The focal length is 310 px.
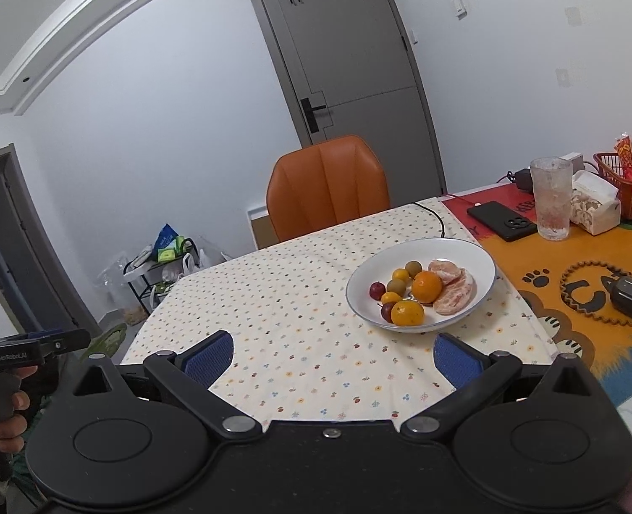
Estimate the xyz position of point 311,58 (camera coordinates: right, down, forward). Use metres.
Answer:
(-0.042, -1.249, 1.695)

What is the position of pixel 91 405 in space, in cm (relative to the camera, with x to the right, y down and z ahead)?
(-5.2, 3.4, 5.2)

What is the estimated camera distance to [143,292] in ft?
7.43

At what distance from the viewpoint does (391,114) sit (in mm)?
1847

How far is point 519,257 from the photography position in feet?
1.34

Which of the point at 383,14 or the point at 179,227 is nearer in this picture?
the point at 383,14

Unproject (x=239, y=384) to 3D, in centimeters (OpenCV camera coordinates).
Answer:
(-10.1, 16.7, 38.0)

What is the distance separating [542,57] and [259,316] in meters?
1.02

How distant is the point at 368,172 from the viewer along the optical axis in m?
1.09

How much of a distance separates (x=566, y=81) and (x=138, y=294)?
2.87m

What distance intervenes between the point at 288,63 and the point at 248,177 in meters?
0.82

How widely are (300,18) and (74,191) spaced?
7.247ft

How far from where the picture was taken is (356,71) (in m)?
1.73

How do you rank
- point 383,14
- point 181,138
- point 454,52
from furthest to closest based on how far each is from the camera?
point 181,138 → point 383,14 → point 454,52

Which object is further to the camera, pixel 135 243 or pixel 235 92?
pixel 135 243

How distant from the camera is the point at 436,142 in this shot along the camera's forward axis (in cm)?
189.7

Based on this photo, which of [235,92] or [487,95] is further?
[235,92]

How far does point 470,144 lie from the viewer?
4.562 feet

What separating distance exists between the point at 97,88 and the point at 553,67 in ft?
8.88

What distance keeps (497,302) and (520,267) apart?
9.6cm

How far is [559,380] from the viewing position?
0.204 ft

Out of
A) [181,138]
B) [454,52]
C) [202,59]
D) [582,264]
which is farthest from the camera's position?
[181,138]

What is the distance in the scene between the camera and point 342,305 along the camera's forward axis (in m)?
0.47
